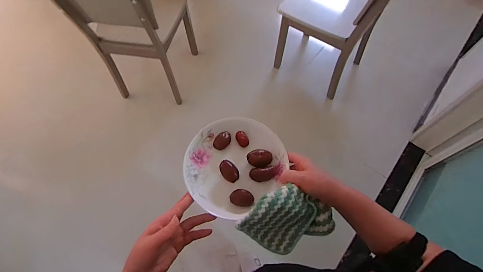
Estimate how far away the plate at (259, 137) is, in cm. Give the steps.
Edge pixels: (183, 167), (289, 167)
Real span ≈ 18.3 cm
Span in the image = 289 − 183 = 106 px
Focal length ≈ 270 px
Depth = focal length × real span ÷ span in the image = 270 × 18.3 ÷ 106 = 46.6 cm
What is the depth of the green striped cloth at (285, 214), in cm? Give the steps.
Edge pixels: (266, 193), (326, 235)
Real span ≈ 11.2 cm
Span in the image = √((326 − 266)² + (235 − 193)²) = 73 px
Depth = focal length × real span ÷ span in the image = 270 × 11.2 ÷ 73 = 41.4 cm
